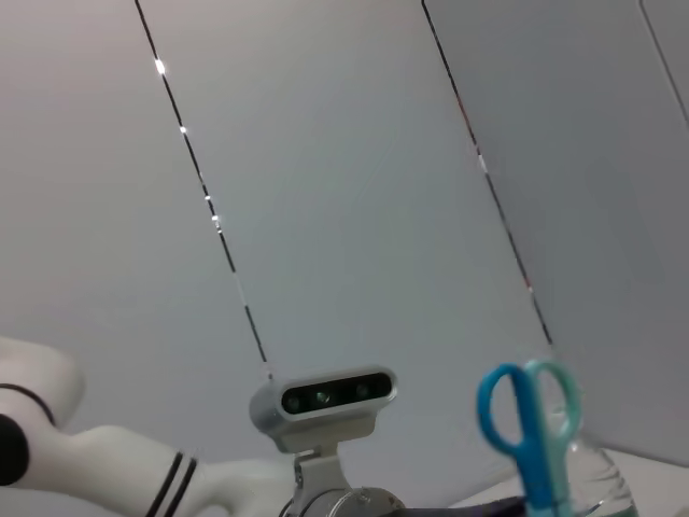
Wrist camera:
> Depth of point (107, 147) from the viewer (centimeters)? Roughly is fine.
86 cm
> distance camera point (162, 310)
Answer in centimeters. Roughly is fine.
86 cm
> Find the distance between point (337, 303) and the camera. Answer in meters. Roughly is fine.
0.91 m
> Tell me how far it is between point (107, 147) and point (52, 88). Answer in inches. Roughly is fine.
4 in
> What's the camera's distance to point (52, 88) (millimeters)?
850 mm
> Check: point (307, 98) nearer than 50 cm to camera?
no
